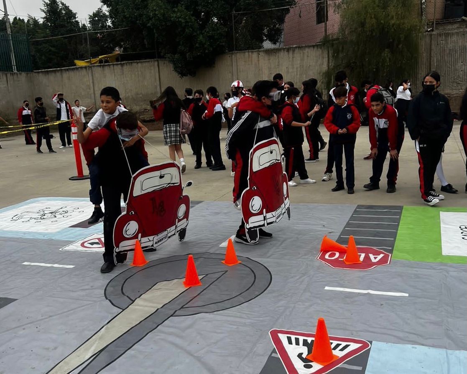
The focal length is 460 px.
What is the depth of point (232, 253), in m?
4.914
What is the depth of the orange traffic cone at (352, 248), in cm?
475.8
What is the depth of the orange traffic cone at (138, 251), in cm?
500.4
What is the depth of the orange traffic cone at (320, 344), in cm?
302.3
